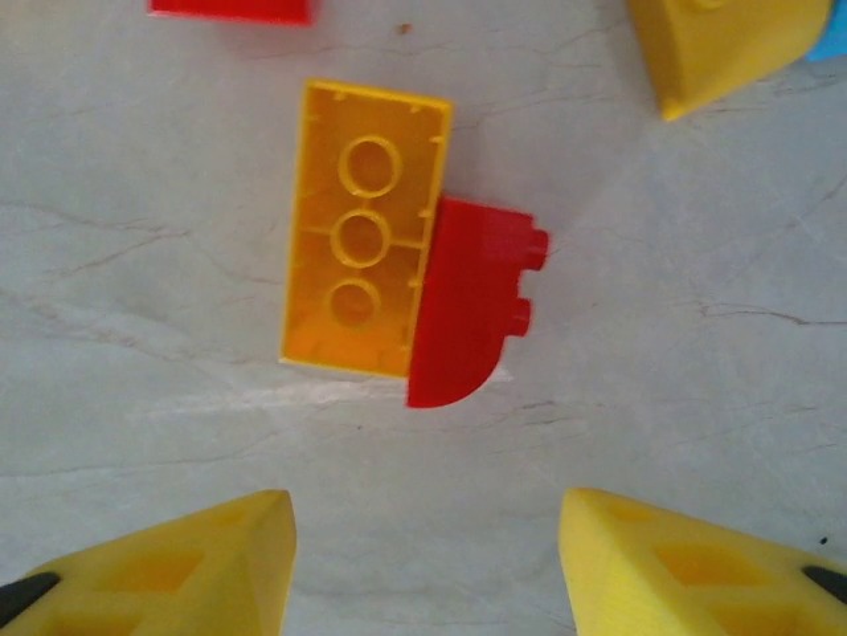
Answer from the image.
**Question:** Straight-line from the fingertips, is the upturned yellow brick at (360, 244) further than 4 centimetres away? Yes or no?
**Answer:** Yes.

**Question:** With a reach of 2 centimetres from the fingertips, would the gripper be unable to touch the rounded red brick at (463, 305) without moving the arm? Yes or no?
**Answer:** Yes.

